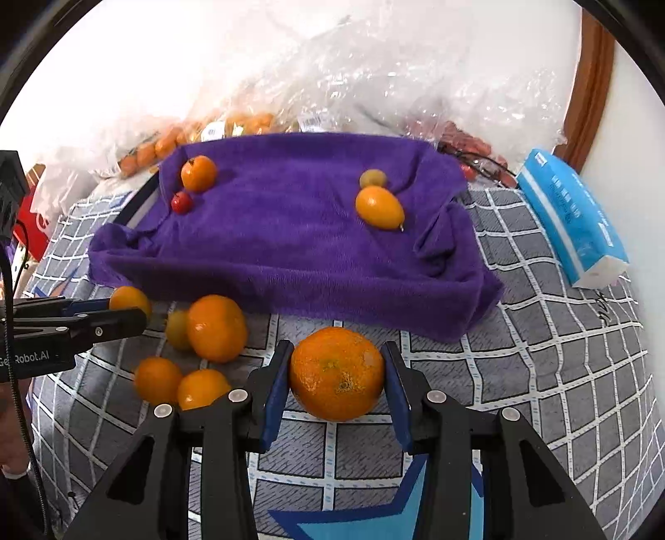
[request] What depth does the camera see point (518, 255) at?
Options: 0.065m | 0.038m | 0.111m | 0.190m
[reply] 0.190m
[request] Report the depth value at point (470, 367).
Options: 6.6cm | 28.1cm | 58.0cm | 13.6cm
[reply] 13.6cm
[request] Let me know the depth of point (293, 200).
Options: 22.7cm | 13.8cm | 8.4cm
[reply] 22.7cm
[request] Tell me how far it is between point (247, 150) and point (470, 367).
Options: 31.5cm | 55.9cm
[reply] 31.5cm
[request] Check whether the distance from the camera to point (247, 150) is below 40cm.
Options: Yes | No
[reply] Yes
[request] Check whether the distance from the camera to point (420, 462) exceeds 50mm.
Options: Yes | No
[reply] Yes
